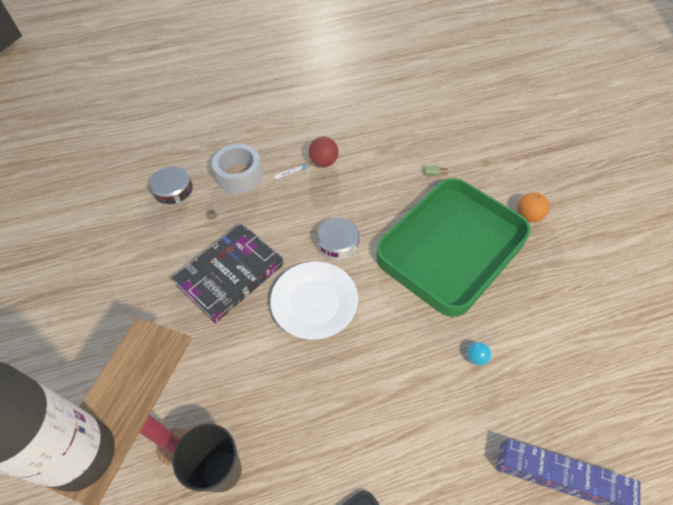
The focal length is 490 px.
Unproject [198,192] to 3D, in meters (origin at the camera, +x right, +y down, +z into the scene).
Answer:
(-0.299, -0.131, 1.067)

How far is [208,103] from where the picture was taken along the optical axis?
122.6 cm

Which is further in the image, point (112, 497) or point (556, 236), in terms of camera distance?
point (556, 236)

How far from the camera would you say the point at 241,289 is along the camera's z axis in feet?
2.952

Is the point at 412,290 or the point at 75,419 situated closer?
the point at 75,419

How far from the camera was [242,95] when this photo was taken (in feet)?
4.067

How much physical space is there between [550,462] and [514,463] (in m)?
0.053

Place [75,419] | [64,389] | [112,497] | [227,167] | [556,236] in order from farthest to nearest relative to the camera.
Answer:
[227,167] > [556,236] > [64,389] > [112,497] > [75,419]

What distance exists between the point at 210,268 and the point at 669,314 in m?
0.846

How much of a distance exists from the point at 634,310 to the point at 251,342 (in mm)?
699

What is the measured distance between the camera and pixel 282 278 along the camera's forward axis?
36.30 inches

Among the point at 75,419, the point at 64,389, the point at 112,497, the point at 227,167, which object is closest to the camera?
the point at 75,419

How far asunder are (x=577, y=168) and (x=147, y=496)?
1048mm

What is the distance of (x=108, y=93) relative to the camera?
1.251 metres

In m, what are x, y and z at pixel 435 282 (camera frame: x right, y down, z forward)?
(0.188, 0.057, 0.931)

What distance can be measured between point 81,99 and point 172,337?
0.904 meters

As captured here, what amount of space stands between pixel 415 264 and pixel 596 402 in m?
0.383

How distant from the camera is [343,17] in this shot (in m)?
1.422

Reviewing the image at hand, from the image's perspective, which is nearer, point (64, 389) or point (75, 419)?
point (75, 419)

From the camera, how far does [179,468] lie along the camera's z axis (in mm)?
669

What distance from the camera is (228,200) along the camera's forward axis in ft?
3.453

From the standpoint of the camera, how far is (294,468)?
2.487 ft

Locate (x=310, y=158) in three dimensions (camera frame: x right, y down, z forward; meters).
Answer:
(-0.056, -0.205, 1.072)
